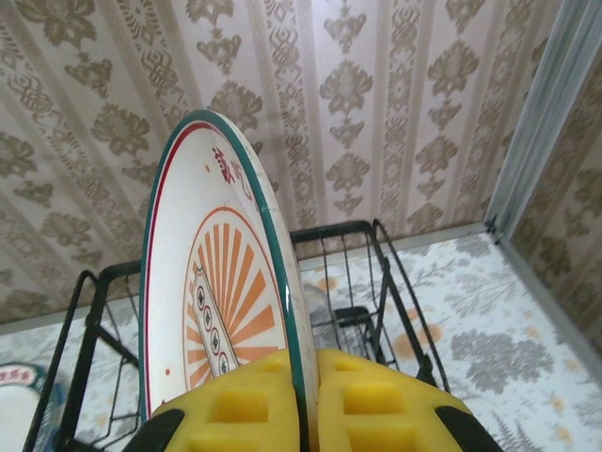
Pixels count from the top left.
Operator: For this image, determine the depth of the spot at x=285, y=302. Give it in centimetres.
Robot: 7.3 centimetres
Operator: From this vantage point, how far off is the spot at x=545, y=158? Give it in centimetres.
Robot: 55.6 centimetres
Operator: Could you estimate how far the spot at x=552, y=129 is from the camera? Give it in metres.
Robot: 0.522 metres
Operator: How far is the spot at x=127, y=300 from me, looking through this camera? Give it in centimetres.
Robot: 64.9 centimetres
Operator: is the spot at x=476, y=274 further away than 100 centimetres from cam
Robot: no
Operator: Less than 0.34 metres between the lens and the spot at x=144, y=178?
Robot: no
